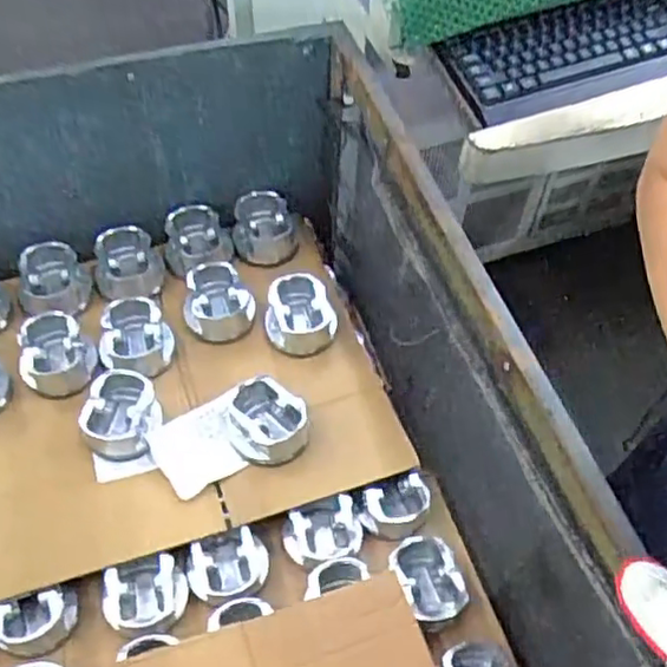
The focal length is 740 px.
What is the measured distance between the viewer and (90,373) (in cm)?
95.3

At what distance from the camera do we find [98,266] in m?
1.033

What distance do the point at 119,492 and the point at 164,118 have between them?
0.469 m

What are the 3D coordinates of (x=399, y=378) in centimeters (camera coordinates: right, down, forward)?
(9.4, 6.5, 105.1)

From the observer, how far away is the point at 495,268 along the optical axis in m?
1.636

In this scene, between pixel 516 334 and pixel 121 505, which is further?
pixel 121 505

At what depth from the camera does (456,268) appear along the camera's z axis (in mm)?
732

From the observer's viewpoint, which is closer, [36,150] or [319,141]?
[36,150]

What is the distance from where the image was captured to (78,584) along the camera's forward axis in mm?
825

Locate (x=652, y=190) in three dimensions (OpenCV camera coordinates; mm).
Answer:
(175, -77, 412)

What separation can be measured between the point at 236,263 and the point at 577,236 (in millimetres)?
891

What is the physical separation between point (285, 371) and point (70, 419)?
0.910 feet

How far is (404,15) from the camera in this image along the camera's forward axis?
89.5 cm

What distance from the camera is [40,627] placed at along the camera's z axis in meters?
0.785

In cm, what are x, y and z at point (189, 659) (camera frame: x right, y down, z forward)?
(-15.0, 33.9, 74.0)

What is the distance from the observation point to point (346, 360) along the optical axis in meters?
1.000

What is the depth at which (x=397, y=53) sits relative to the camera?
95.9cm

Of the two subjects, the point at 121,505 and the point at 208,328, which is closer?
the point at 121,505

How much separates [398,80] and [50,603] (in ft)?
2.506

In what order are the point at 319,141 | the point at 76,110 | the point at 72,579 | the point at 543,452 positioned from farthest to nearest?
the point at 319,141
the point at 76,110
the point at 72,579
the point at 543,452

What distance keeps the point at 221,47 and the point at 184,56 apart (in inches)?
1.80

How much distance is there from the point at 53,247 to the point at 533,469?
70.8 cm

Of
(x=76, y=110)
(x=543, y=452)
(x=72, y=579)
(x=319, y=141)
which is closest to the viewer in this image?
(x=543, y=452)
